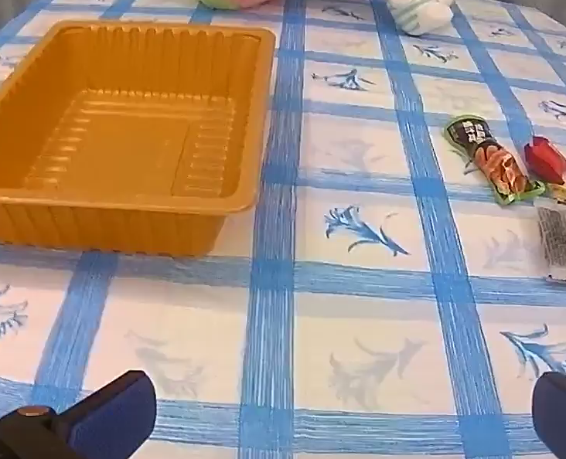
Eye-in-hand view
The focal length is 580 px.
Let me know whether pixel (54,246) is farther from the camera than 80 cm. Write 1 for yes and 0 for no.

0

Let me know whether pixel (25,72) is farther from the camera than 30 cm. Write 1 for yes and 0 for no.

1

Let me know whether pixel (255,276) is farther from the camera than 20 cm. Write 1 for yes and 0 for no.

1

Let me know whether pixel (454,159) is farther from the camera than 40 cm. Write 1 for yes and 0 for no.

1

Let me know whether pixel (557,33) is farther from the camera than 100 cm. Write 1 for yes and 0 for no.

0

